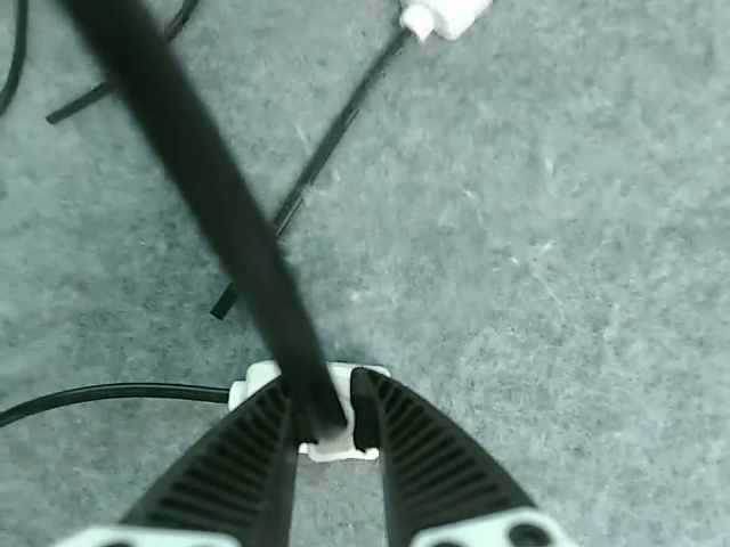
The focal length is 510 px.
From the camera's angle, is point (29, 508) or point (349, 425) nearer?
point (349, 425)

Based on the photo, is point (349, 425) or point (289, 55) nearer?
point (349, 425)

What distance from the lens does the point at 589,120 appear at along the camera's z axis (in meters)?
0.184

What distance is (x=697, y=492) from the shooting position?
174 millimetres

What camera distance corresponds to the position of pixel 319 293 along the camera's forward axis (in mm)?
190

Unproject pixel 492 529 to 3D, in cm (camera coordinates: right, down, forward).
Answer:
(1.7, 3.8, 7.6)

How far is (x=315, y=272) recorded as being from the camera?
0.626 feet

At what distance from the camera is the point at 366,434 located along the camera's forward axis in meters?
0.118

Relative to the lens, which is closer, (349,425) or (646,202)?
(349,425)

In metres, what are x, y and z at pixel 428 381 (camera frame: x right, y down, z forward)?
(0.018, 0.038, 0.185)

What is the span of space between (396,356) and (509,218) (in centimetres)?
6.4

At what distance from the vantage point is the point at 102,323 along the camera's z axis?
0.200 metres

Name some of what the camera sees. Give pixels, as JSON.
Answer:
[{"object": "black cord", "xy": [195, 160]}]

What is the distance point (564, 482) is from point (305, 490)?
0.301ft

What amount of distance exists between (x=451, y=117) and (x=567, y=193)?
50 mm

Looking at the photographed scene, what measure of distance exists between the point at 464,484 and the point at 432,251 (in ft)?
0.360

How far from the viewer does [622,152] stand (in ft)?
0.597

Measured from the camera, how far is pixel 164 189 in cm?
20.0
